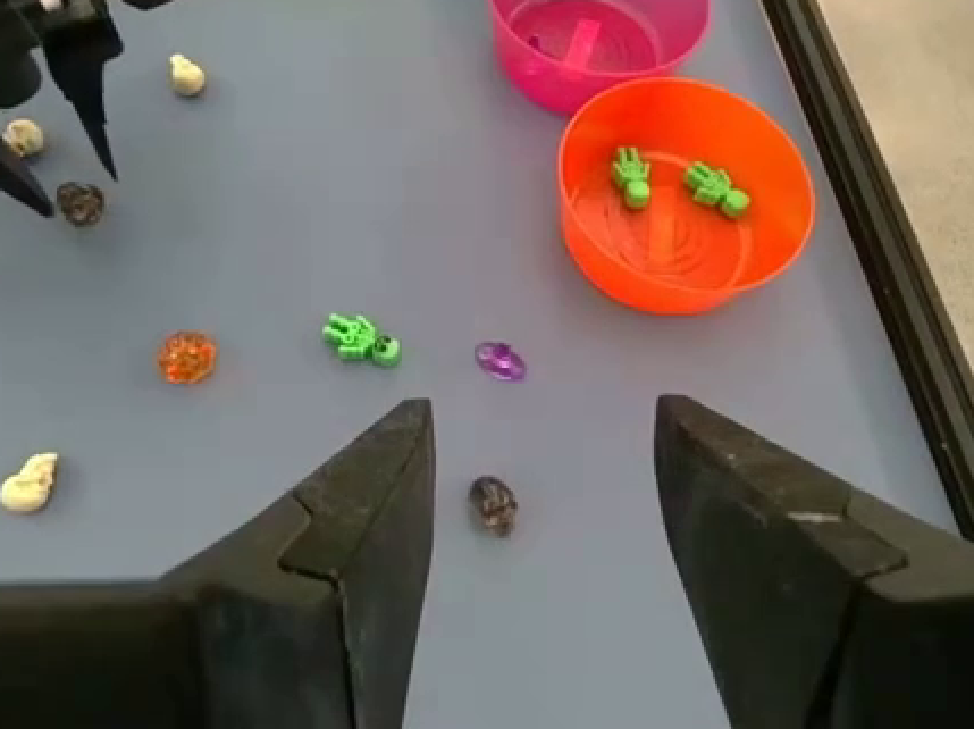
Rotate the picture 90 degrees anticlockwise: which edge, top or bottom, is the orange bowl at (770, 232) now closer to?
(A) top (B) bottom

A

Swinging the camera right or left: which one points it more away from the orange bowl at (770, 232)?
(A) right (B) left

B

